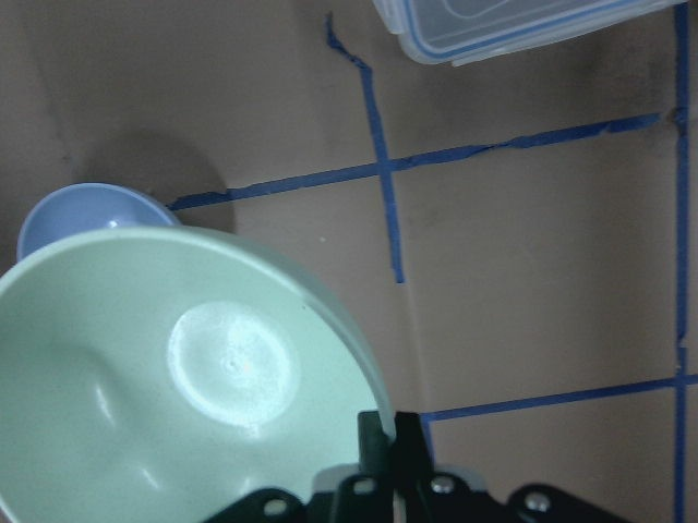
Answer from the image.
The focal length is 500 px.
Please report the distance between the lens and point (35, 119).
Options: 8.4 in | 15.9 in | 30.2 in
15.9 in
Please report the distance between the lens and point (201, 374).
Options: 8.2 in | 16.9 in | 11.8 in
8.2 in
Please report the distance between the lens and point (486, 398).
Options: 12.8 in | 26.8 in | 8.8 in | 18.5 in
18.5 in
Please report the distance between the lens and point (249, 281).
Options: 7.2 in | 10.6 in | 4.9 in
7.2 in
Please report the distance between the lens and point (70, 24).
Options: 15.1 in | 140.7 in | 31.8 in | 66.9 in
15.1 in
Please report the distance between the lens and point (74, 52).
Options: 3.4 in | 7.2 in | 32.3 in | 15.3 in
15.3 in
